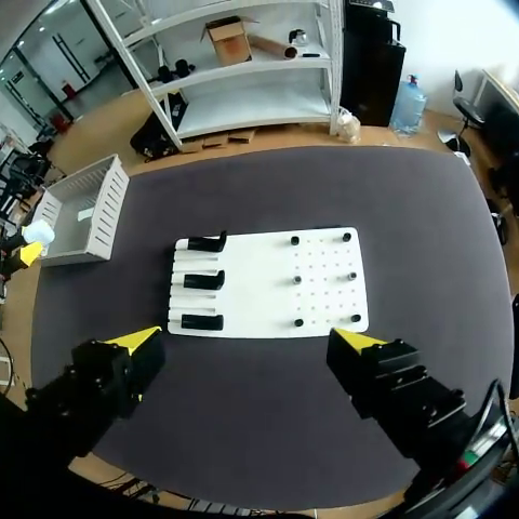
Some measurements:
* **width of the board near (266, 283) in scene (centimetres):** 15.9
